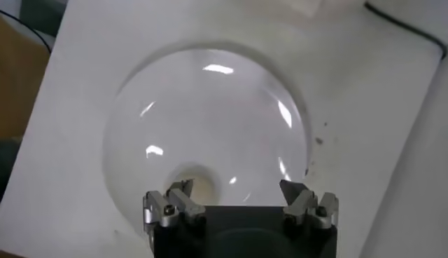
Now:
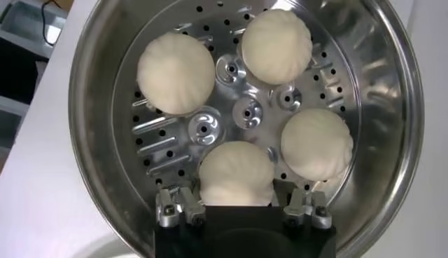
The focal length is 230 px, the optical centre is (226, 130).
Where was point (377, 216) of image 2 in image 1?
out of view
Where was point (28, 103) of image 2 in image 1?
out of view
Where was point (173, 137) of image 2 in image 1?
out of view
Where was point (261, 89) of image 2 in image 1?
out of view
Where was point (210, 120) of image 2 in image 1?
out of view
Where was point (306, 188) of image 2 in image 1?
out of view
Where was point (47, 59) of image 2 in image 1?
out of view
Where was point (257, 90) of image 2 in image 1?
out of view
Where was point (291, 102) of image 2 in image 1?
out of view
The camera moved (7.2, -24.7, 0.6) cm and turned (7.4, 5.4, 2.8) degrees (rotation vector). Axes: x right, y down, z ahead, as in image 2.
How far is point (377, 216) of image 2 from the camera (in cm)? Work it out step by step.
Same point in image 1: out of view, so can't triangulate
Depth ~ 20.4 cm
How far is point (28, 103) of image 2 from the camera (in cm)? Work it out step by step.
Same point in image 1: out of view, so can't triangulate
Depth ~ 78.1 cm
